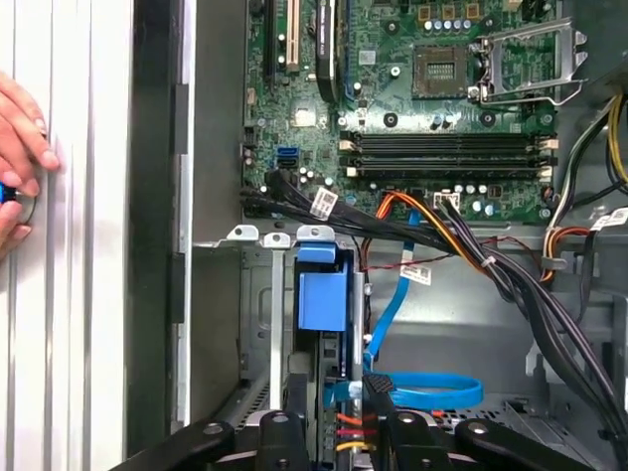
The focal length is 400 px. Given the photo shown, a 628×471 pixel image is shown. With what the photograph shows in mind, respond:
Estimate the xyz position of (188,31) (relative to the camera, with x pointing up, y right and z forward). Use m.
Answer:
(0.094, -0.058, 0.180)

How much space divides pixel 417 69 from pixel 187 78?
20.6cm

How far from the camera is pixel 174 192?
17.7 cm

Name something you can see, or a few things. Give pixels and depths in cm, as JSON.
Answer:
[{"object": "disk", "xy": [322, 300], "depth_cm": 18.1}]

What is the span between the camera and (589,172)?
30.8cm

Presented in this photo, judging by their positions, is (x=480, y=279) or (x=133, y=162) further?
(x=480, y=279)

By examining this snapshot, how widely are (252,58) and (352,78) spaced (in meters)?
0.086

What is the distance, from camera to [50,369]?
37.3cm

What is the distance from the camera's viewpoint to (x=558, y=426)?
0.943 ft

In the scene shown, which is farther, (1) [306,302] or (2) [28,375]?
(2) [28,375]

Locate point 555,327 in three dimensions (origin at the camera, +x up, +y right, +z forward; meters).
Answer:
(-0.054, 0.143, 0.231)

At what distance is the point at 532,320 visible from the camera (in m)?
0.225

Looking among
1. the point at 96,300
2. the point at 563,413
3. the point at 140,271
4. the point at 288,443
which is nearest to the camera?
the point at 288,443

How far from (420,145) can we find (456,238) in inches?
3.46

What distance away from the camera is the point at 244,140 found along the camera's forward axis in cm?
32.3

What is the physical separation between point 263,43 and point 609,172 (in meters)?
0.282

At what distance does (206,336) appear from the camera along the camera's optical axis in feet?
0.824

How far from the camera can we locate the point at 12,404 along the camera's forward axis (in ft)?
1.238
